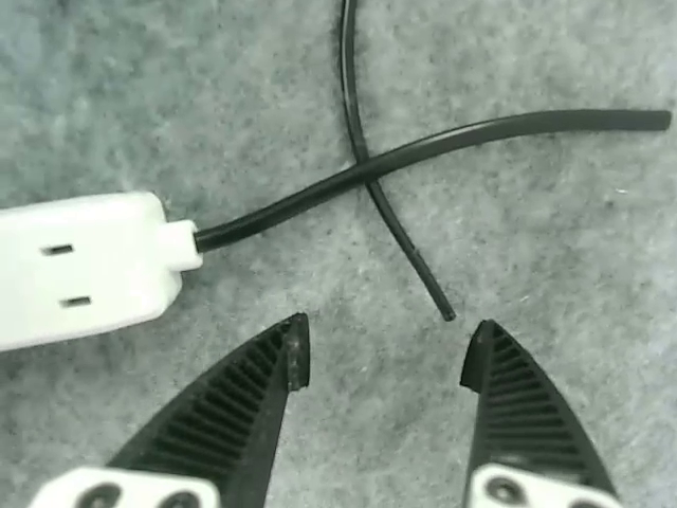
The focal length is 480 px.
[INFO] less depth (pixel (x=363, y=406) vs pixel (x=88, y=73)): Pixel (x=88, y=73)
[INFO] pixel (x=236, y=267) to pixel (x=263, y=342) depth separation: 0.024 m
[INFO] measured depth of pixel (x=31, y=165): 0.122 m
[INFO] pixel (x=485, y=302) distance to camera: 0.152 m
